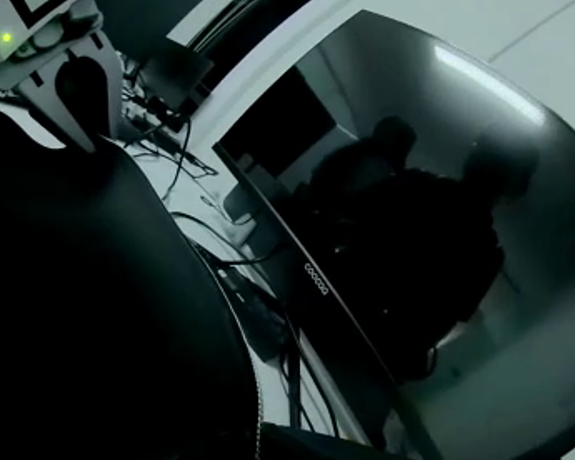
the surface at (x=244, y=202) camera depth (centimeters)	51.0
the surface at (x=284, y=422) distance to camera (centimeters)	21.6
sensor-to-surface at (x=270, y=320) distance (centimeters)	30.6
the surface at (x=409, y=97) depth value (centimeters)	31.3
nearer item, the surface at (x=432, y=124) vs the surface at (x=332, y=130)	surface at (x=432, y=124)
the surface at (x=432, y=124) to the surface at (x=244, y=202) dist (centimeters)	34.5
the surface at (x=344, y=247) distance from lens (centimeters)	29.3
line length the surface at (x=344, y=247) to the surface at (x=409, y=97) (centimeters)	21.3
